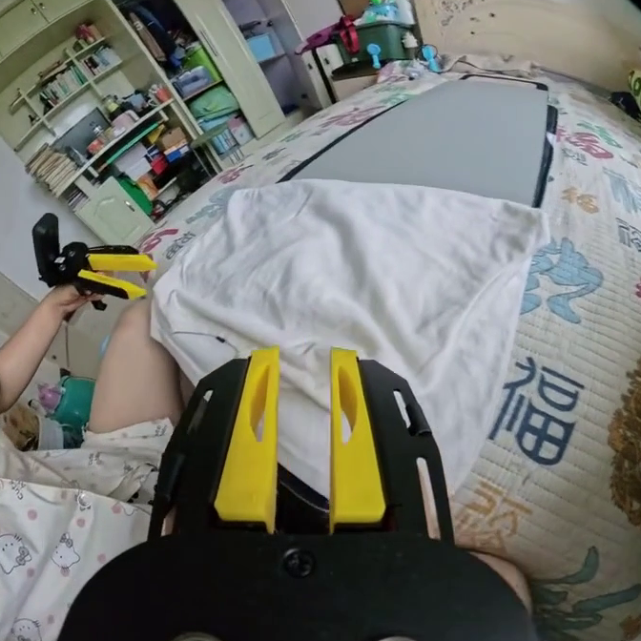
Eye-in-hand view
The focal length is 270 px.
I'd like the distance from the camera to pixel x=172, y=252. In cm, please. Just the number.
65.4
Would you say pixel x=78, y=403 is behind pixel x=508, y=180, depth-wise, from the camera's view?
yes
how far between pixel x=108, y=214 and pixel x=508, y=180
In cm, please. Just the number.
287.4
Say which is nearer to the lens: pixel x=108, y=214 or pixel x=144, y=436.
pixel x=144, y=436
Quick one: depth of pixel x=362, y=193? In cm, please. Just the number.
41.4
camera to pixel x=175, y=320 distance pls
In cm, please. Just the number.
44.8
Estimate the real-world distance between pixel x=172, y=252 and pixel x=362, y=193. In cm, please. Just the number.
52.8
